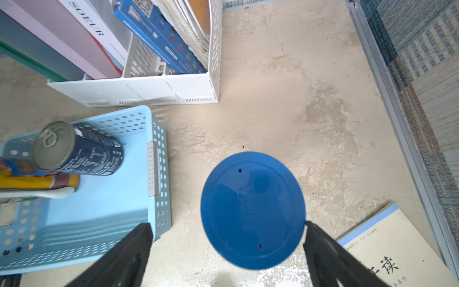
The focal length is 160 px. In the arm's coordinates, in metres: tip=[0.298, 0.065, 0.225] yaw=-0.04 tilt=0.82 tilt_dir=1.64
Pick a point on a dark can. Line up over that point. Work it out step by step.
Dark can: pixel (69, 150)
Spot straight below the gripper: (240, 214)
Gap right in the image ≈ -0.260 m
Gap up in the image ≈ 0.086 m
Image right, in the arm's axes = (cos(yaw), sin(yaw)) = (cos(-0.04), sin(-0.04)) = (0.999, -0.040)
Image up, in the arm's axes = (-sin(yaw), cos(yaw)) = (0.040, 0.999)
Move = gap right × image right + gap up × image up = -0.260 × (0.999, -0.040) + 0.086 × (0.040, 0.999) = (-0.256, 0.096) m
Goal = tip + move = (0.298, 0.065) + (-0.256, 0.096) = (0.042, 0.161) m
Distance to move = √((-0.256)² + 0.096²) = 0.273 m
Lined up before moving (within 0.02 m)? 0.273 ≥ 0.02, so no
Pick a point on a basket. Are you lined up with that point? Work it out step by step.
Basket: pixel (66, 231)
Spot straight below the gripper: (240, 214)
Gap right in the image ≈ -0.353 m
Gap up in the image ≈ -0.037 m
Image right, in the arm's axes = (cos(yaw), sin(yaw)) = (cos(-0.04), sin(-0.04)) = (0.999, -0.040)
Image up, in the arm's axes = (-sin(yaw), cos(yaw)) = (0.040, 0.999)
Move = gap right × image right + gap up × image up = -0.353 × (0.999, -0.040) + (-0.037) × (0.040, 0.999) = (-0.354, -0.023) m
Goal = tip + move = (0.298, 0.065) + (-0.354, -0.023) = (-0.056, 0.042) m
Distance to move = √((-0.354)² + (-0.023)²) = 0.355 m
Lined up (within 0.02 m)? 0.355 ≥ 0.02, so no
